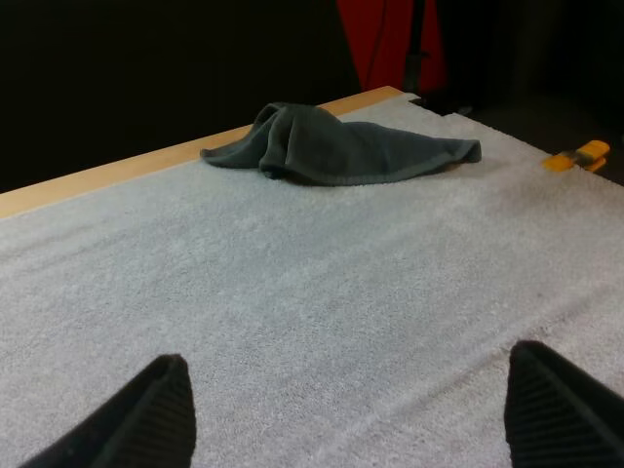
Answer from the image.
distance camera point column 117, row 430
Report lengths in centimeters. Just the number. 7.5
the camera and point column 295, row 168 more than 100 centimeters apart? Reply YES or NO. NO
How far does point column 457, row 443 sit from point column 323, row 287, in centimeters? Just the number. 18.7
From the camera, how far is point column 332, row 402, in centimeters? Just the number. 43.5
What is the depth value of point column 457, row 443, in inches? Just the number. 16.1
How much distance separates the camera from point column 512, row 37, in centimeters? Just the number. 113.4
